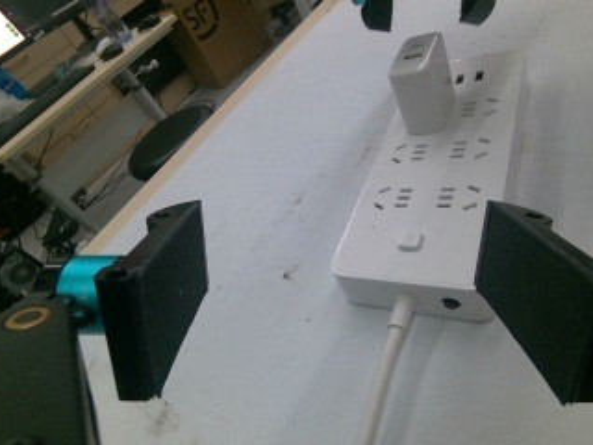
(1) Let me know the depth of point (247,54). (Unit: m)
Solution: 2.595 meters.
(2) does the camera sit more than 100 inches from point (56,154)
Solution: No.
